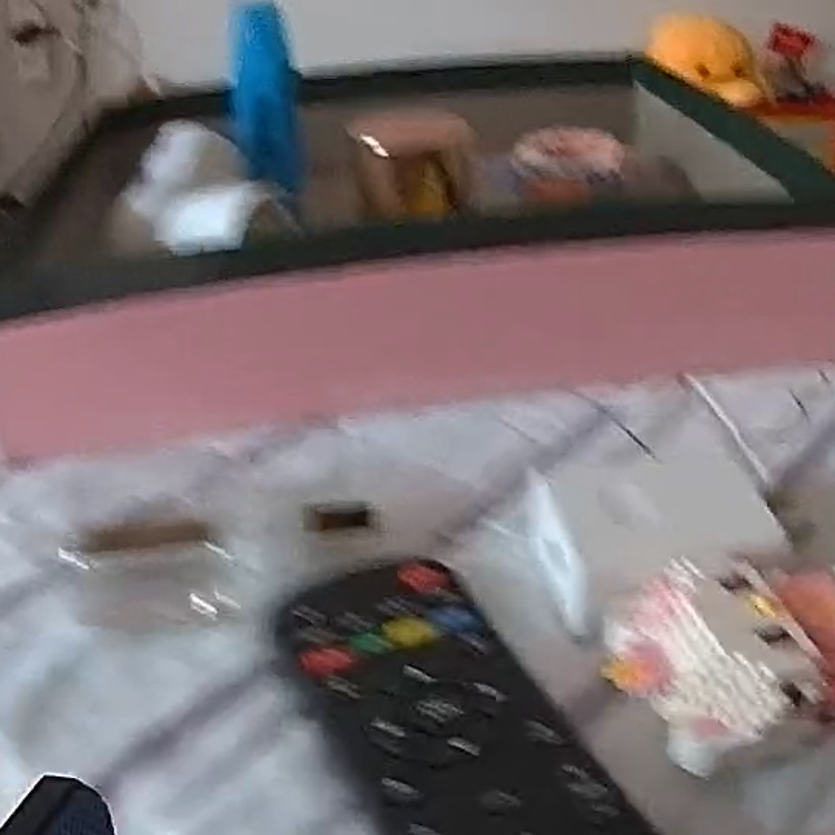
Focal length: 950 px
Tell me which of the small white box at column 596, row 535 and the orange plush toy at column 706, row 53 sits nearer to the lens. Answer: small white box
